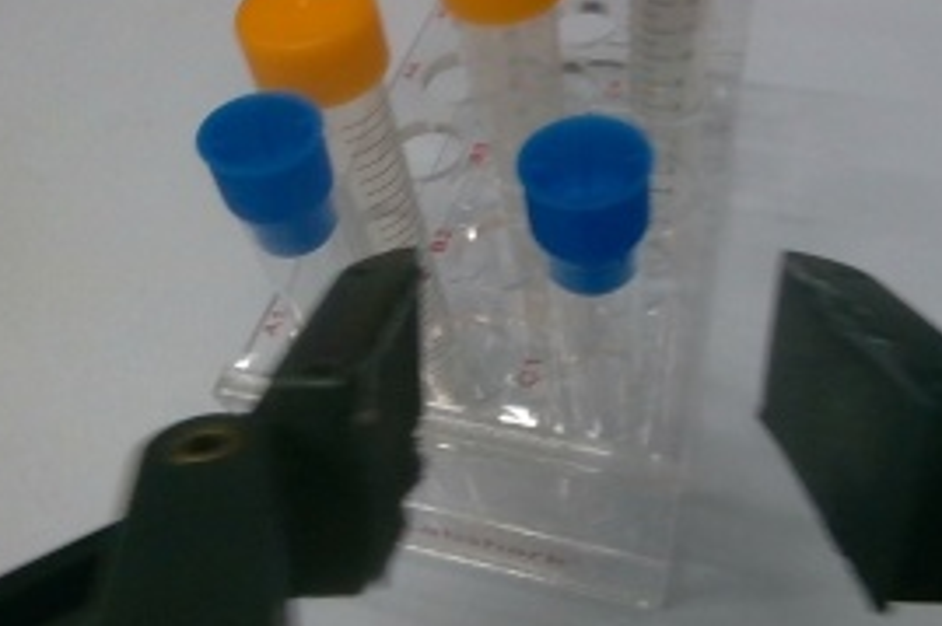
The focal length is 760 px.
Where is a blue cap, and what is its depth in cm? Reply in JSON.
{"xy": [586, 155], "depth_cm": 9.3}
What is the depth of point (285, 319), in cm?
12.5
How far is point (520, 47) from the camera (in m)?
0.12
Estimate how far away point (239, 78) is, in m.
0.30
